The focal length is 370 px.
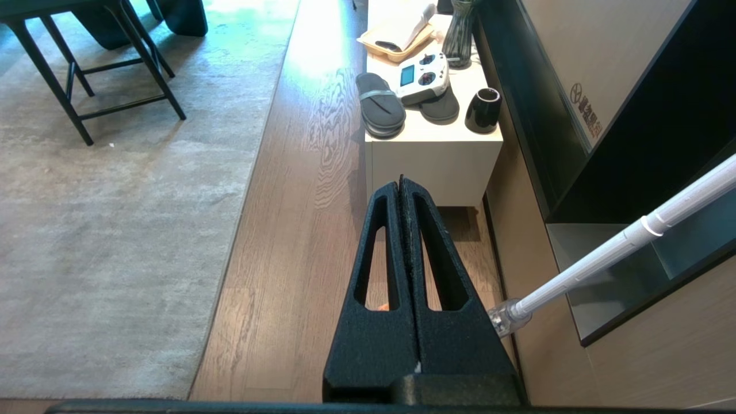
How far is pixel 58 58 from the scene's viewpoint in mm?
2029

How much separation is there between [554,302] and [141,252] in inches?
50.73

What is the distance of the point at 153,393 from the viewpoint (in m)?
1.020

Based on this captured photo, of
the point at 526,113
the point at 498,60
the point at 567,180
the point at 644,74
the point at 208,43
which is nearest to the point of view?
the point at 644,74

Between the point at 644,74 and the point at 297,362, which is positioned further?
the point at 297,362

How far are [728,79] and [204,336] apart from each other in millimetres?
1315

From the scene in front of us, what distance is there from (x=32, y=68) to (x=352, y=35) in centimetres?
173.3

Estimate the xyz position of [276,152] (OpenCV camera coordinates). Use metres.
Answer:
(-0.381, -0.237, 1.554)

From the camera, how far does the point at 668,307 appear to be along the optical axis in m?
0.570

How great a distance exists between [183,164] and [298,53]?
36.20 inches

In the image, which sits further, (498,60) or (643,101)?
(498,60)

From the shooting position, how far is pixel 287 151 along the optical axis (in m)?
1.559

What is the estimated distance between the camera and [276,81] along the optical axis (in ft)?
6.106

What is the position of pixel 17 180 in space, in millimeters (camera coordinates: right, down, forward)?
(-1409, -114, 1477)

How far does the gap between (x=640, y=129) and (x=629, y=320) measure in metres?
0.342

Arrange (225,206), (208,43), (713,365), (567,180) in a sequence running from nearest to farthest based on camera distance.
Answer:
(713,365) → (567,180) → (225,206) → (208,43)

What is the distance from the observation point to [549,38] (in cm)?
87.6

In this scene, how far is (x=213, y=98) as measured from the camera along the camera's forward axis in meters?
1.778

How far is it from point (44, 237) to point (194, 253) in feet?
1.862

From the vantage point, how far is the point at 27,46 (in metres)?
1.275

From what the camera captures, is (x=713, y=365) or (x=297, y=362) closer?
(x=713, y=365)

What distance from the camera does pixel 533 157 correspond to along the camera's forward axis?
97.4 centimetres

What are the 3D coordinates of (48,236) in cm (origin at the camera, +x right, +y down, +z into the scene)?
(-114.6, 9.9, 131.7)
